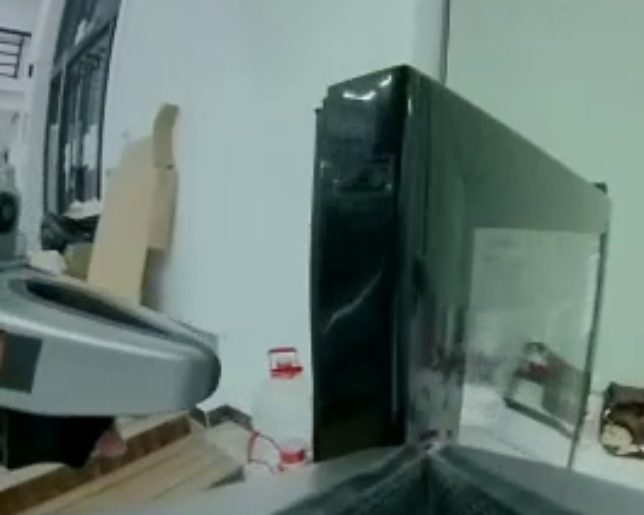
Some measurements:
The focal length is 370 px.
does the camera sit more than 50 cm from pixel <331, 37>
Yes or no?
Yes.
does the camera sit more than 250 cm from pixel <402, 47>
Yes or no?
No.
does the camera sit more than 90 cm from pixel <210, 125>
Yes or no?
Yes.
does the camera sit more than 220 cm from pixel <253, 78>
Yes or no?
No.
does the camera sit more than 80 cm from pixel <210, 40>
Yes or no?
Yes.
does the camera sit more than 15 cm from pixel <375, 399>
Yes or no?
No.
